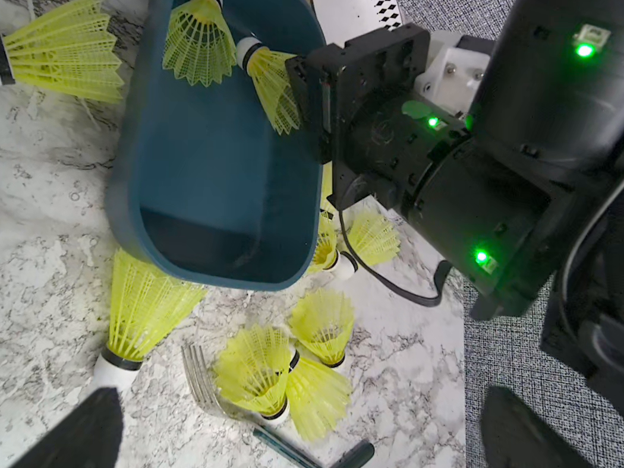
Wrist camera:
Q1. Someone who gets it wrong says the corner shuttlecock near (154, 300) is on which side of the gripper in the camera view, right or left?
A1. right

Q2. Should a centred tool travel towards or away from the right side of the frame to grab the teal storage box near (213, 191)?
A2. away from

